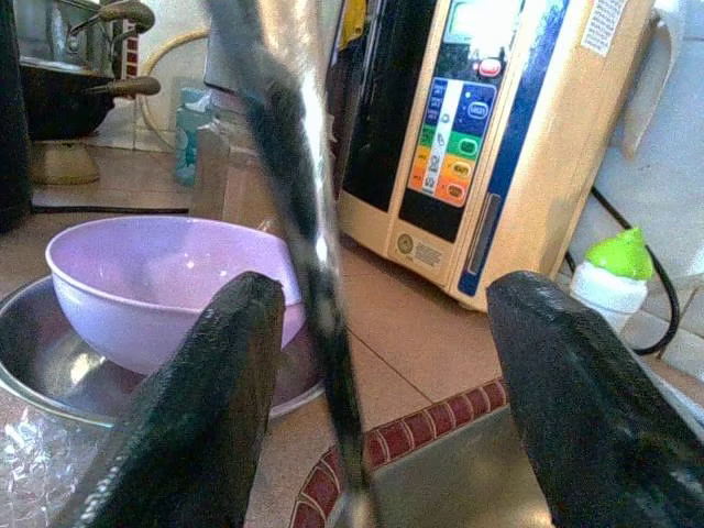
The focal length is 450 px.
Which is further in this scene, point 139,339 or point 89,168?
point 89,168

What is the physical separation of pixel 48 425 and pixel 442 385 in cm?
22.4

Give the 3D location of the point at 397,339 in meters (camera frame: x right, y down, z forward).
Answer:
(0.036, 0.063, 0.343)

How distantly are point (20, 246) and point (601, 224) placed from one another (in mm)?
525

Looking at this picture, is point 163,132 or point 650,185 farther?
point 163,132

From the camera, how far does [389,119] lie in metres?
0.43

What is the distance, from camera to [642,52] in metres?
0.37

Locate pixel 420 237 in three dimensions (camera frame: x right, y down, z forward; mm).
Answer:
(64, -20, 408)

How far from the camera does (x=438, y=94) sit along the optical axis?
0.39 m

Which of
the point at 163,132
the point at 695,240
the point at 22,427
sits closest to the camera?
the point at 22,427

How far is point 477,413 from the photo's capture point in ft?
0.95

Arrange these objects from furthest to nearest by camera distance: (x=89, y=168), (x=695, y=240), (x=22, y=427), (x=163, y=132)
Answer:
(x=163, y=132), (x=89, y=168), (x=695, y=240), (x=22, y=427)

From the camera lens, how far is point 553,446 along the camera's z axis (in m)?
0.07

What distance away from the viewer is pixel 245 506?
0.255 ft

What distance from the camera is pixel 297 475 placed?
20.6 cm

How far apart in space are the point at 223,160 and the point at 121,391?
0.789 ft

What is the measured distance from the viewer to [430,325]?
37.4 cm

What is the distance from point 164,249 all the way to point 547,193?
29.2cm

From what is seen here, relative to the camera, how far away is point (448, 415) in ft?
0.91

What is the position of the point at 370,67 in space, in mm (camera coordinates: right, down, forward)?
(20, -196, 452)

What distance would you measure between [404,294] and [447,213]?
87 mm

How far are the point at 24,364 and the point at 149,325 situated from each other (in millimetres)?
72
